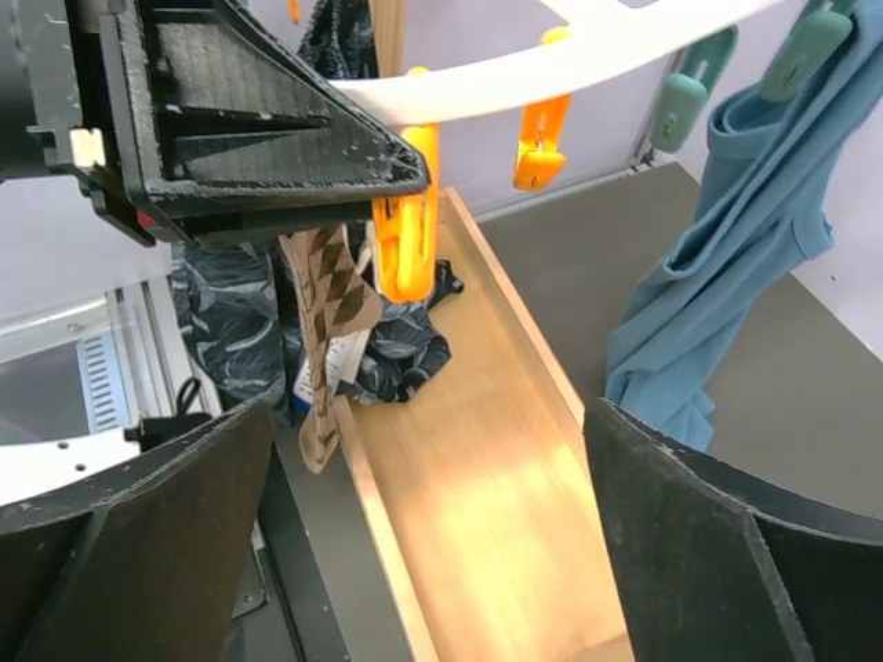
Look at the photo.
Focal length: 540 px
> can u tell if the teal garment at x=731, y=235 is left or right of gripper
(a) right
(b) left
a
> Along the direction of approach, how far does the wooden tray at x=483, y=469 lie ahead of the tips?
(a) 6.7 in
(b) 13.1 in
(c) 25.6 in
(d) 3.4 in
a
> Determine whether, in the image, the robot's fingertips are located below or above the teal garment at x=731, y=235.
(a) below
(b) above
a
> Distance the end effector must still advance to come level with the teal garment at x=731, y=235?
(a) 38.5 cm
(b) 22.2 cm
b
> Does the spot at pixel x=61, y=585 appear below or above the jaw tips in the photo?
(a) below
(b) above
a
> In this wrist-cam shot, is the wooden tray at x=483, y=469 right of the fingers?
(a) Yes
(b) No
a
